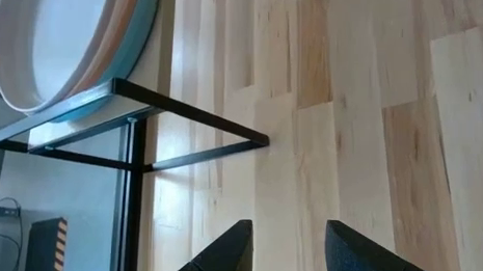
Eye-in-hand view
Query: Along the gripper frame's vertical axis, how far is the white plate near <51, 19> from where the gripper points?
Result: The gripper should go 87 mm up.
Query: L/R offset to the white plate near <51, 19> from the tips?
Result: It's 199 mm left.
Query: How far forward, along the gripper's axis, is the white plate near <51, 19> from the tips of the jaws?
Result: Roughly 229 mm ahead of the tips.
